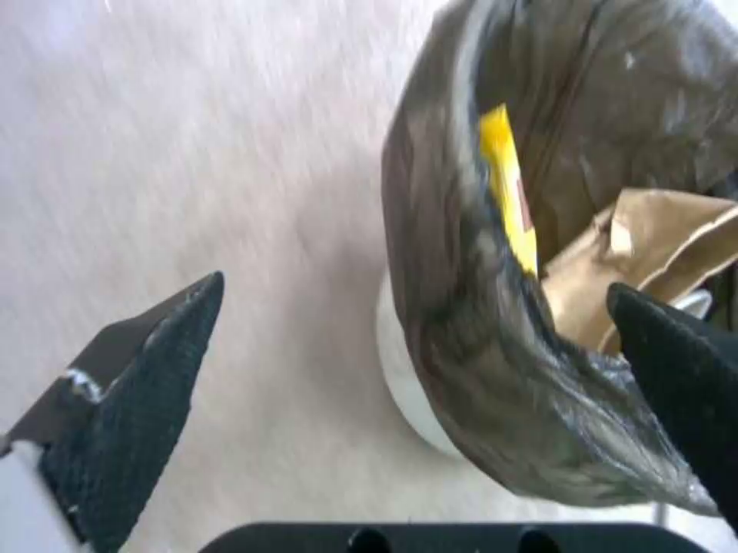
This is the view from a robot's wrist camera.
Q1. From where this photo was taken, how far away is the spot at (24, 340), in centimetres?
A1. 32.4 cm.

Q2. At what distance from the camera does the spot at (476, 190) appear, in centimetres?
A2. 16.1 cm.

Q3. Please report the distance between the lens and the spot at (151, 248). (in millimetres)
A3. 367 mm.

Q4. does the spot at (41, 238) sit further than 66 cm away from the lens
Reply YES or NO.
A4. NO.

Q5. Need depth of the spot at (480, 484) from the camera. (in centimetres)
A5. 40.1 cm.

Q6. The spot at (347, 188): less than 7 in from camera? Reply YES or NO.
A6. NO.

